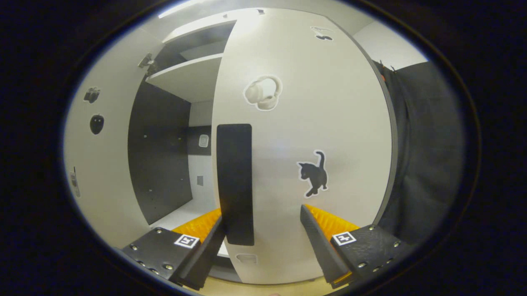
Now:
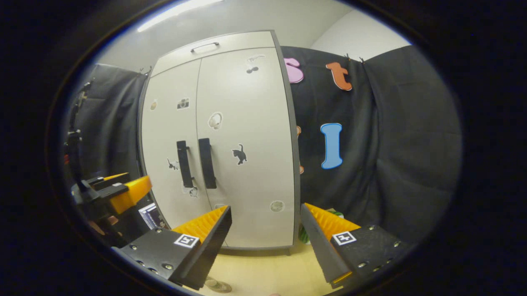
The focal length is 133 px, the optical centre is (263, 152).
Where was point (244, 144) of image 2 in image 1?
[325, 153]
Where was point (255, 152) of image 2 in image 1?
[343, 170]
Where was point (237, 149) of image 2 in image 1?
[311, 162]
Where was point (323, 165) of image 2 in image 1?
hidden
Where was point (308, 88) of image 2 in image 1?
hidden
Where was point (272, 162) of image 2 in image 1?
[362, 190]
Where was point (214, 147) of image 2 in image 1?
[253, 153]
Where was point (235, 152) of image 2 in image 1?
[304, 168]
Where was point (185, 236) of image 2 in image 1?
on the gripper
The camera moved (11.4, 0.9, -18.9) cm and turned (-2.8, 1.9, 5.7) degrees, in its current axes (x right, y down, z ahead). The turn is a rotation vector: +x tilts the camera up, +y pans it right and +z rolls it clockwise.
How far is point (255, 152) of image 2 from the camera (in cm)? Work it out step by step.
Match in image 1: (343, 170)
Lens distortion: too large to triangulate
Estimated depth ≈ 33.3 cm
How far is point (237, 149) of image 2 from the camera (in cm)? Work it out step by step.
Match in image 1: (311, 162)
Lens distortion: small
Corrected for the turn = (311, 162) rotated by (2.8, -1.9, -5.7) degrees = (306, 151)
Parallax in x = 306 - 237 = 69 px
Pixels from centre = 306 - 263 = 43 px
Depth = (focal length * move right - pixels from centre * move ahead) / parallax = (133 * 11.4 - 43 * (-18.9)) / 69 = (1516.2 - (-812.7)) / 69 = 2328.9 / 69 = 33.8 cm
